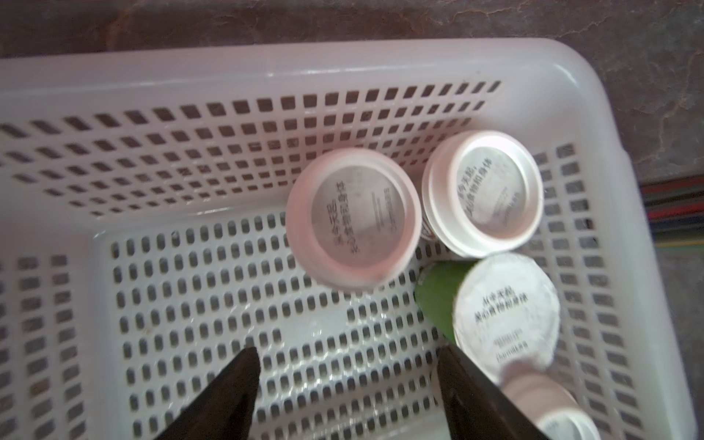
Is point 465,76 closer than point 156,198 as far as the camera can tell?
Yes

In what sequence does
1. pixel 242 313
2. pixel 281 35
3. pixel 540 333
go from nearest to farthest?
pixel 540 333
pixel 242 313
pixel 281 35

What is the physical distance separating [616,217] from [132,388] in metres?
0.308

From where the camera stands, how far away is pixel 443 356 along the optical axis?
92 mm

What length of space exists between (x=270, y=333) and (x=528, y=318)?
17.1 centimetres

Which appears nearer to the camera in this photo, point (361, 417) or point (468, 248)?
point (468, 248)

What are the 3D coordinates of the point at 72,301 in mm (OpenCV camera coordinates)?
(-171, 48, 152)

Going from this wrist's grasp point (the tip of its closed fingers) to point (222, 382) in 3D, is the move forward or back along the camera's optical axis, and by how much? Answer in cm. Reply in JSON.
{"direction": "back", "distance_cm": 2.1}

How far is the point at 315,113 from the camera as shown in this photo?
12.6cm

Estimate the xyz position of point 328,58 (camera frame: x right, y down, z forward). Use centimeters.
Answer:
(-0.9, -6.4, 10.6)

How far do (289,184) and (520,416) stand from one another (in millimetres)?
163

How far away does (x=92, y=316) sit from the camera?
0.159 m

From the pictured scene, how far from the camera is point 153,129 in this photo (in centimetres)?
11.0

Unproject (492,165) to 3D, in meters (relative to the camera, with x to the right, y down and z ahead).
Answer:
(0.087, -0.030, 0.150)

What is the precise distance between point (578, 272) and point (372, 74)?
0.162 m

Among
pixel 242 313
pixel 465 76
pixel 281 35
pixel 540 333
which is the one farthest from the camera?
pixel 281 35

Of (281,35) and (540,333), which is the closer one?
(540,333)

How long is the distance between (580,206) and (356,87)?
0.146m

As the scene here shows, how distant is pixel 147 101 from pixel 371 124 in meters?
0.104

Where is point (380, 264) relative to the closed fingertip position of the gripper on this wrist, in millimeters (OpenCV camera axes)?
(15, -29, 27)

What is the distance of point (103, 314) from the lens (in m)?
0.163

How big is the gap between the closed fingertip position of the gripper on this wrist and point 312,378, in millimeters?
113

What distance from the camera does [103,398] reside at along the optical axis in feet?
0.514

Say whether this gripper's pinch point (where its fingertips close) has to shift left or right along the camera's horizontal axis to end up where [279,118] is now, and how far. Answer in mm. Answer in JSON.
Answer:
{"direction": "left", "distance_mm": 35}

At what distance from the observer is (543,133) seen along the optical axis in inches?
6.00

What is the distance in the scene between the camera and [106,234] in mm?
168

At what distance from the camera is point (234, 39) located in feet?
0.671
